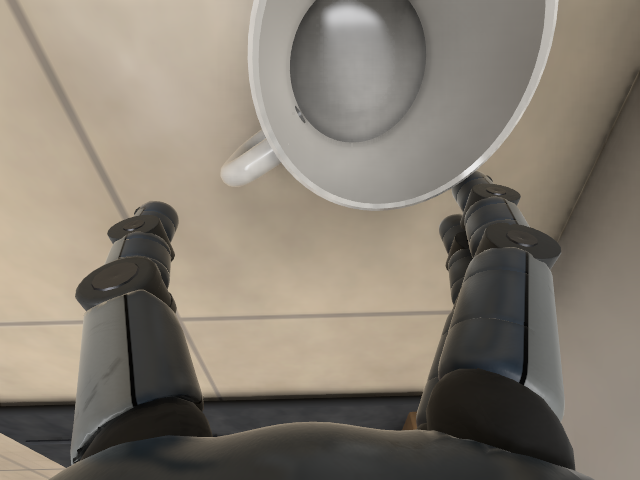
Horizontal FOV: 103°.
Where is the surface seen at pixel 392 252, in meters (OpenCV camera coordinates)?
(0.064, 0.011, 0.226)

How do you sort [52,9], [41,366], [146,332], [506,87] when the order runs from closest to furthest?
1. [146,332]
2. [506,87]
3. [52,9]
4. [41,366]

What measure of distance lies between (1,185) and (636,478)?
1.623 feet

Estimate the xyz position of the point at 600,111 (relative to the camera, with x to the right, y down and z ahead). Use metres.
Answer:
(0.179, -0.082, 0.163)

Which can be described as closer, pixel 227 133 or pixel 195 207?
pixel 227 133

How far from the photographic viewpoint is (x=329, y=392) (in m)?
0.370

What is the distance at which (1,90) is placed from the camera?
0.499ft

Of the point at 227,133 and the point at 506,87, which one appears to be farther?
the point at 227,133

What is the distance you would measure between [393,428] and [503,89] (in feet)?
1.554

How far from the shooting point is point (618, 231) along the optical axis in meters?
0.170

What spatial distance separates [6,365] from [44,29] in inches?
15.98

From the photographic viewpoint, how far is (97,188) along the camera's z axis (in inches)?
7.40

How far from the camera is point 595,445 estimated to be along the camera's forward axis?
0.205 meters

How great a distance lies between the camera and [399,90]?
0.492ft

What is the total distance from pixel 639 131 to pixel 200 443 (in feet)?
0.835

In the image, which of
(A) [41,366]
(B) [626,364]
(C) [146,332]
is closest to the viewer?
(C) [146,332]

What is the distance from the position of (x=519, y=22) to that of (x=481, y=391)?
3.98 inches

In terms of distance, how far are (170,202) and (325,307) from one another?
0.171 metres

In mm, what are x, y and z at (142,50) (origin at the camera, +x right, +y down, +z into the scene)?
(-99, -105, 142)

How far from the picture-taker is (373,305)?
26.5cm

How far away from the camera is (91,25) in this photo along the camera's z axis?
0.136m

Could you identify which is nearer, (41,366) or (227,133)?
(227,133)

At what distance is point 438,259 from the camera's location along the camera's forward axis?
0.758 ft
